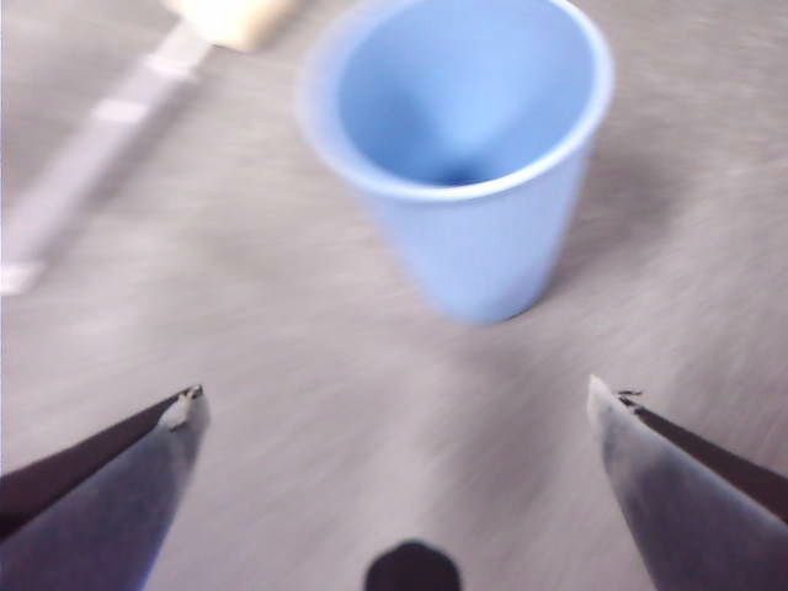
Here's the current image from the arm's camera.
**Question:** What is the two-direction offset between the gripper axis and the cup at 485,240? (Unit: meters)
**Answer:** right: 0.025, up: 0.027

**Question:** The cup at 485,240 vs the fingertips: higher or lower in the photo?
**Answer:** higher

